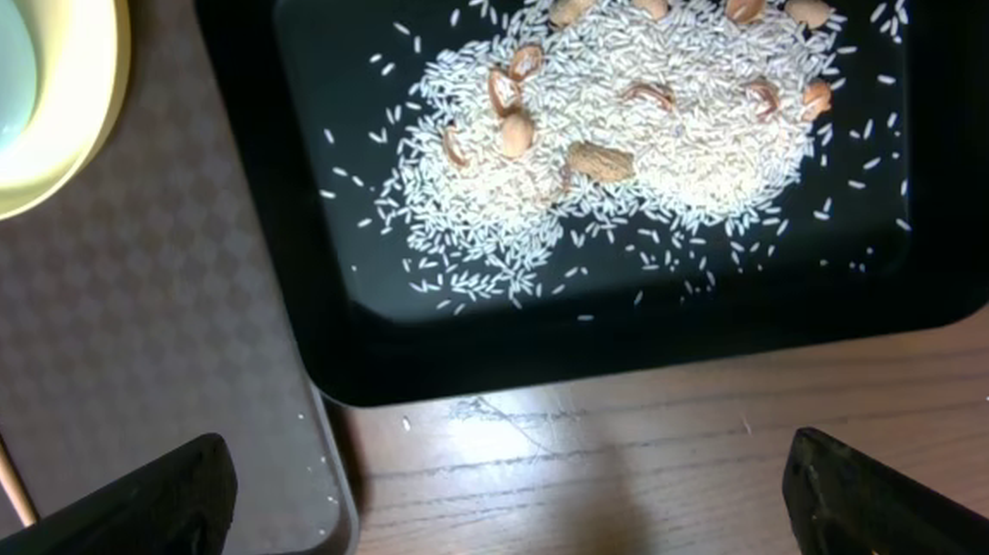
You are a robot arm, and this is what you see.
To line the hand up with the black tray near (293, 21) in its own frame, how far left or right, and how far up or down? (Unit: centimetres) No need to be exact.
left 9cm / up 7cm
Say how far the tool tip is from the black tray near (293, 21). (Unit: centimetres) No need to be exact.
22cm
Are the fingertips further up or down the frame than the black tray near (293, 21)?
down
